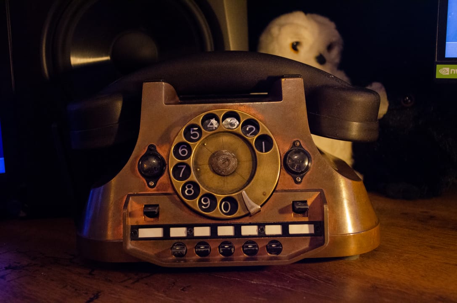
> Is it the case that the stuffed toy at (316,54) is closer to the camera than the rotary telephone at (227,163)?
No
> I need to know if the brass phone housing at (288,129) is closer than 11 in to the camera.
No
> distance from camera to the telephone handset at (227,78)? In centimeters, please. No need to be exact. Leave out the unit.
51
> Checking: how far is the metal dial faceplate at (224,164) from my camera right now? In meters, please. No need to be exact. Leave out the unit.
0.47
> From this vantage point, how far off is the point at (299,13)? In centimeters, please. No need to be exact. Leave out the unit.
69
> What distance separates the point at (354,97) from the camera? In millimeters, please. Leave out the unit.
486
